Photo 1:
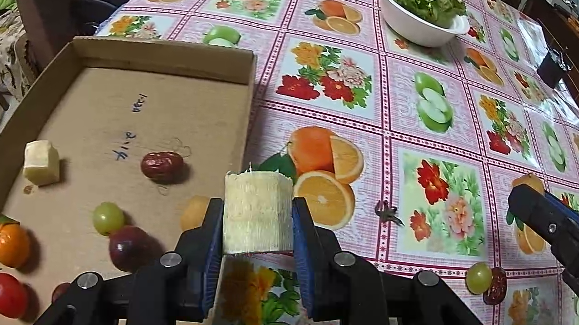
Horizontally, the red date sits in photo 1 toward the left.
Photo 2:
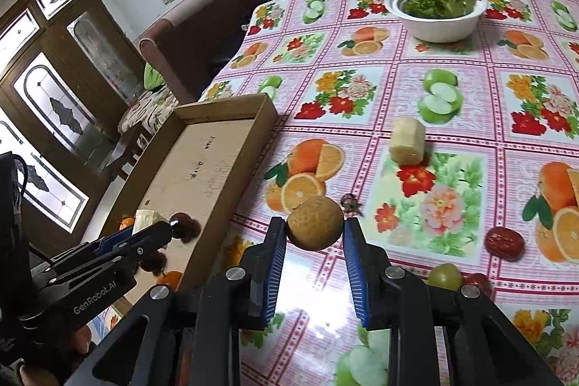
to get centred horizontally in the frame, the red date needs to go left.
